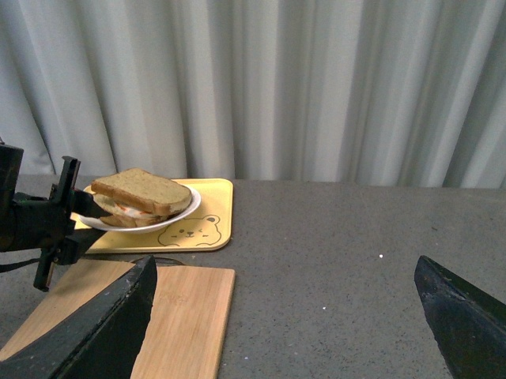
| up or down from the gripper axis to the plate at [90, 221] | down |
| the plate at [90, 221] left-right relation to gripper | left |
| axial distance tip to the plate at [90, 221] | 30.6 cm |
